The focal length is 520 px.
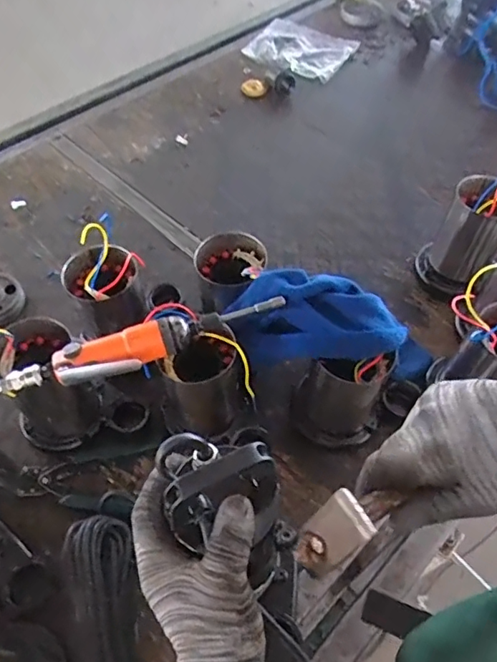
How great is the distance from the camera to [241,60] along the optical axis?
129.5 cm

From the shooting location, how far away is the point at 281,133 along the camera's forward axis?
1127mm

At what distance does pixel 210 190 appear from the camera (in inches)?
39.02

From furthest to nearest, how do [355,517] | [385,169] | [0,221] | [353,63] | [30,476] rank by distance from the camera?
[353,63] → [385,169] → [0,221] → [30,476] → [355,517]

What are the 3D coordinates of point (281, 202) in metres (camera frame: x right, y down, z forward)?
(0.062, -0.238, 0.975)

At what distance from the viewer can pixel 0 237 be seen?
36.31 inches

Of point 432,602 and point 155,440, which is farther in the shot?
point 432,602

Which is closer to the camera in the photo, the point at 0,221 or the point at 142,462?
the point at 142,462

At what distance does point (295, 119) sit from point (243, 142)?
0.16 meters

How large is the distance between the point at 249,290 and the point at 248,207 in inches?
14.80

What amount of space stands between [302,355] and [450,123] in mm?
811

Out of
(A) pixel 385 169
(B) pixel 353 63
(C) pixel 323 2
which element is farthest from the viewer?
(C) pixel 323 2

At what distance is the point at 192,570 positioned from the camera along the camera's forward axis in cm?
35.7

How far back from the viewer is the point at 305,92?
1.20 metres

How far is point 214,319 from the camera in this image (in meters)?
0.57

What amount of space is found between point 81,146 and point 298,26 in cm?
68.9

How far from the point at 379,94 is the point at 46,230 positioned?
2.756 feet

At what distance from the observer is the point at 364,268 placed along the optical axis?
0.90 m

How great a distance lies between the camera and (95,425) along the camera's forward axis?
68.5cm

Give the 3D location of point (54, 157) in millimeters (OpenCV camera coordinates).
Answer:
(-389, -346, 1048)

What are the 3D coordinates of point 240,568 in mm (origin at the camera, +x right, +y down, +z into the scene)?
(-5, 158, 347)

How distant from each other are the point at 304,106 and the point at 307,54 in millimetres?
225

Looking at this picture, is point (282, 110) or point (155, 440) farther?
point (282, 110)
